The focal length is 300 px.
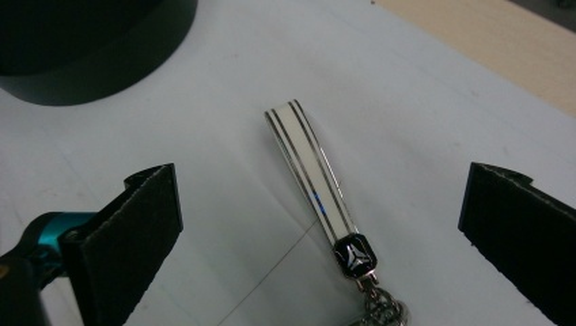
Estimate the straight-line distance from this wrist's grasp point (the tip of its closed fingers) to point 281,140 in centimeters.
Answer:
3.9

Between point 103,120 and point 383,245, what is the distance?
0.17m

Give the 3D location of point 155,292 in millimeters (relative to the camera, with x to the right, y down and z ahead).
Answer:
(-60, 59, 133)

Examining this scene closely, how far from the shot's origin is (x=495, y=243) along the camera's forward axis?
0.08 meters

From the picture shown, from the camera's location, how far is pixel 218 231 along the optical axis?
142 mm

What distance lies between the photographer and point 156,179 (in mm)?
81

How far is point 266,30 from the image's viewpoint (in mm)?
188

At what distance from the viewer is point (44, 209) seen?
0.15 m

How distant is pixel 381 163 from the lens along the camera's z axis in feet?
0.49

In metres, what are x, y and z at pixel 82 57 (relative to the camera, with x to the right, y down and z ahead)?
(-0.104, -0.054, 0.149)

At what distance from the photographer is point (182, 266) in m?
0.14

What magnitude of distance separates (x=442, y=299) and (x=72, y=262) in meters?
0.13

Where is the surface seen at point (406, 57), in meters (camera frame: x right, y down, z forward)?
(0.070, -0.062, 0.172)

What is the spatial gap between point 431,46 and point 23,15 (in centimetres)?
27.1

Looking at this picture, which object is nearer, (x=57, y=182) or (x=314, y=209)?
(x=314, y=209)

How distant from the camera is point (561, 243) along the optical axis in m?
0.06

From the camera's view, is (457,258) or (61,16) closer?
(457,258)

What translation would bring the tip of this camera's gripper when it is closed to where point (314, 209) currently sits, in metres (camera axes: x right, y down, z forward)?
(0.004, 0.013, 0.024)

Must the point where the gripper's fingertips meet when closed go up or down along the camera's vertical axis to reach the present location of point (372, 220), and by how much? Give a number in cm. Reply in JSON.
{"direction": "down", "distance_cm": 1.9}

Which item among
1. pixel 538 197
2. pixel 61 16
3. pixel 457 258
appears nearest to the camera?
pixel 538 197

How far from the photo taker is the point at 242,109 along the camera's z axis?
0.17 m

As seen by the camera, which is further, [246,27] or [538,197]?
[246,27]

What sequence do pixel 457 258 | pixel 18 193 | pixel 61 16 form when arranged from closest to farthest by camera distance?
pixel 457 258 → pixel 18 193 → pixel 61 16

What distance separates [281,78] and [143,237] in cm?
12.6

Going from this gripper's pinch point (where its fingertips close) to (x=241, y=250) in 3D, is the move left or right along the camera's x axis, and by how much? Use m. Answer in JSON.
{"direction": "left", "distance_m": 0.030}

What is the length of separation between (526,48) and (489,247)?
0.16m

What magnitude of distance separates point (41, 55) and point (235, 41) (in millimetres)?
124
